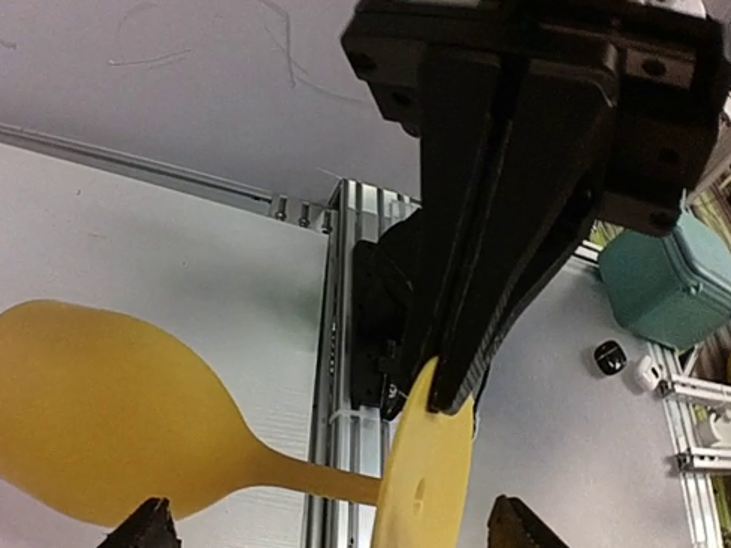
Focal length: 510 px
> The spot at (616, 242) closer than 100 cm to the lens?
Yes
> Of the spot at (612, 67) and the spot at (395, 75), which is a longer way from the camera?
The spot at (395, 75)
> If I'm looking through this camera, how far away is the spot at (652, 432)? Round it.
Approximately 61 cm
